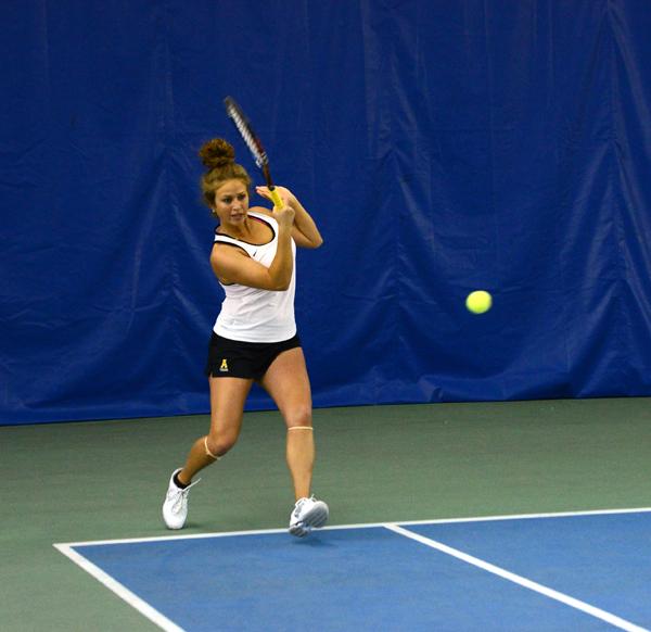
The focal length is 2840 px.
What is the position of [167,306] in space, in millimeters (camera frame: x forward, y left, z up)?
(18578, 1032, 60)

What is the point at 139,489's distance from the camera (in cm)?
1332

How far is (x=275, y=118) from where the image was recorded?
1884 centimetres

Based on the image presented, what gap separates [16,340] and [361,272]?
245cm

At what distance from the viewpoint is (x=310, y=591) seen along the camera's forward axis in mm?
8898

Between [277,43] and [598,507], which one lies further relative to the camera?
[277,43]

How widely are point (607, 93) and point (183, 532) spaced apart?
9.19m

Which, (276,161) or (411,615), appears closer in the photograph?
(411,615)

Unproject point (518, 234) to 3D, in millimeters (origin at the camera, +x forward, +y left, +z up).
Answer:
(19562, -1326, 564)

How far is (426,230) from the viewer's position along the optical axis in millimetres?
19250

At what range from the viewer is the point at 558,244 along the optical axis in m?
19.6

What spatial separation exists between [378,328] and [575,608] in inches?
434

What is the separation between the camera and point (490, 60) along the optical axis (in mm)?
19453

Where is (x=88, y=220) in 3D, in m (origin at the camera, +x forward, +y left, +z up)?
(18.39, 1.53, 0.61)

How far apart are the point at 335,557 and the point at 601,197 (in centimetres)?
1000

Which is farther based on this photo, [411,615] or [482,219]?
[482,219]

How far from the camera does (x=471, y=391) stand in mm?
19562

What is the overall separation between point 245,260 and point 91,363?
8149 mm

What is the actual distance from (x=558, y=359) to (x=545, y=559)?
10.0 m

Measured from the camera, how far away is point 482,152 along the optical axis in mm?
19437

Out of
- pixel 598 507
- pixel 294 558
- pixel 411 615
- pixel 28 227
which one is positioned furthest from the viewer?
pixel 28 227

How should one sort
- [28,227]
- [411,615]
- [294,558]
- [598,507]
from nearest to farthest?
[411,615] → [294,558] → [598,507] → [28,227]

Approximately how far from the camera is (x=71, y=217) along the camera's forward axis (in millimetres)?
18344
